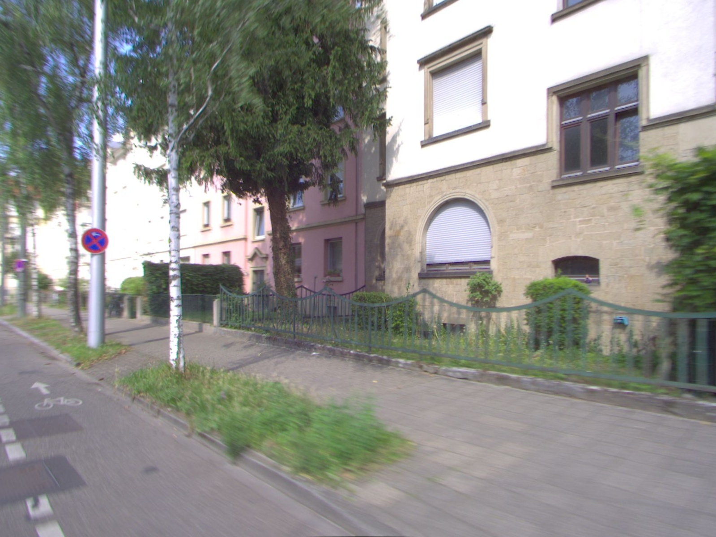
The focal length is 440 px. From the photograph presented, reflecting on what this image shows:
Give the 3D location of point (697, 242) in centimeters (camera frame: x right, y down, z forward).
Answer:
(412, -30, 532)

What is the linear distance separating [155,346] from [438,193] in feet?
27.3

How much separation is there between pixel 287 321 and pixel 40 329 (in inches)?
373

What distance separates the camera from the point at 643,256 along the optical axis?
850 cm

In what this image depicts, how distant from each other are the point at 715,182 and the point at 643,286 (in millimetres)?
3824

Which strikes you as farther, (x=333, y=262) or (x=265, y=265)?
(x=265, y=265)

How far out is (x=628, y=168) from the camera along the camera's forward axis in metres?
8.71

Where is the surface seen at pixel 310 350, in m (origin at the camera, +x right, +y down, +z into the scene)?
(-1.03, 1.74, 9.61)

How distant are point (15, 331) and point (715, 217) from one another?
20044mm

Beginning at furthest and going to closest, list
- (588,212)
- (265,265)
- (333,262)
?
(265,265), (333,262), (588,212)

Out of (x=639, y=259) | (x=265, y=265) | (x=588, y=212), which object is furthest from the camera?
(x=265, y=265)

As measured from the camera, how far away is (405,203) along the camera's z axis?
42.9ft

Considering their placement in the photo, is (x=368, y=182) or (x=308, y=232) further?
(x=308, y=232)

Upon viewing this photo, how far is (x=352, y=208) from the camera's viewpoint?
58.4ft

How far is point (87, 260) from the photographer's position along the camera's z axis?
4871cm

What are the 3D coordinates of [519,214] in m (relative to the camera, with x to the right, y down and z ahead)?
(3.83, -1.23, 10.40)

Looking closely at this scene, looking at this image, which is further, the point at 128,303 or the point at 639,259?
the point at 128,303

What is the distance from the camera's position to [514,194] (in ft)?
34.5

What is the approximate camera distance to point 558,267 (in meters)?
9.90

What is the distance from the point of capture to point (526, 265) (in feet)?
33.6

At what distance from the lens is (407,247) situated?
42.4 feet

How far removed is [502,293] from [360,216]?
7.86m

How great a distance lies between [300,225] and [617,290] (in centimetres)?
1401
